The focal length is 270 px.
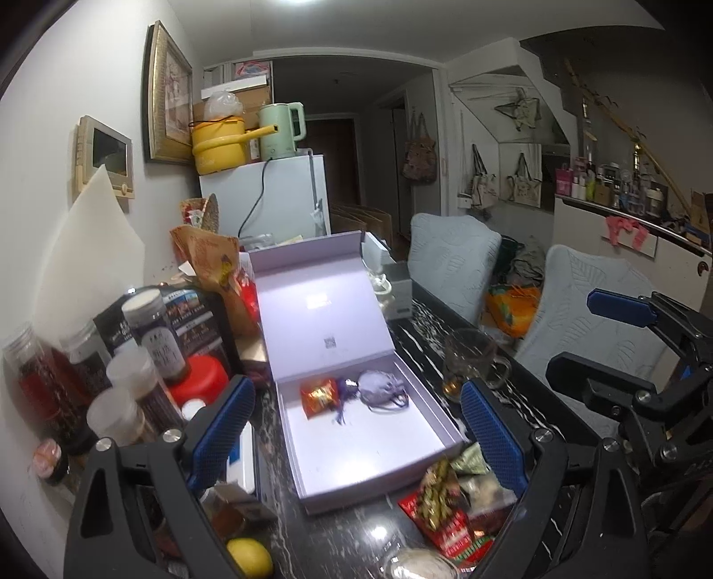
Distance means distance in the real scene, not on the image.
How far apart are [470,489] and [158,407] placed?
0.382m

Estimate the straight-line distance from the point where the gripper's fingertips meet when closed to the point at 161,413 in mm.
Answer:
238

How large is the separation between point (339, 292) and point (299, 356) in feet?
0.470

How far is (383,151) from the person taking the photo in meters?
3.086

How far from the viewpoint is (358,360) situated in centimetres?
47.0

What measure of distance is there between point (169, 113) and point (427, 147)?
1.976 meters

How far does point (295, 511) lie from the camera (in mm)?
276

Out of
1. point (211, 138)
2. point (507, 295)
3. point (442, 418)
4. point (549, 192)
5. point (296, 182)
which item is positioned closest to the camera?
point (442, 418)

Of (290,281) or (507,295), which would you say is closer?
(290,281)

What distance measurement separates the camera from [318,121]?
10.639ft

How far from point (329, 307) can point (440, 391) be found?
10.15 inches

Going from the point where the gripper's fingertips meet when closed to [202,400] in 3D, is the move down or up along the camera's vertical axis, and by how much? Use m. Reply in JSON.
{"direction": "down", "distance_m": 0.088}

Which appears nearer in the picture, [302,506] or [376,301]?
[302,506]

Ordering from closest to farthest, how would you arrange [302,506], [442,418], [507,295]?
1. [302,506]
2. [442,418]
3. [507,295]

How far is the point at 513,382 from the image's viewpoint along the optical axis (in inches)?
17.68

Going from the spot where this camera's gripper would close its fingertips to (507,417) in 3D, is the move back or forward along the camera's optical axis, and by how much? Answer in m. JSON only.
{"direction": "back", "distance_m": 0.053}

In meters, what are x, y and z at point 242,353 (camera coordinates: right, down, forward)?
(-0.213, 0.098, 0.483)

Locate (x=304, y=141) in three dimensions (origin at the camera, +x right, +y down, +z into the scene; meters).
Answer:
(-0.713, -2.241, 3.330)

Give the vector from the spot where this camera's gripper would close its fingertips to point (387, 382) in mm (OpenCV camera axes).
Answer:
(54, 102, 317)

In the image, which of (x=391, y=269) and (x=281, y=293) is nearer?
(x=281, y=293)

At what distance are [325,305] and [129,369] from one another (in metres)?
0.357

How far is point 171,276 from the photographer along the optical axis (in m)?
0.711

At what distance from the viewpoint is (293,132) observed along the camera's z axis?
942 mm

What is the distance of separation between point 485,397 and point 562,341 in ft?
2.266

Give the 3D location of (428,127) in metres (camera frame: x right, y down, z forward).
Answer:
(0.616, -1.468, 1.914)

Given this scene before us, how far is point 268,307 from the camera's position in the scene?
48.9 cm

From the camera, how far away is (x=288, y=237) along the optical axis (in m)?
1.076
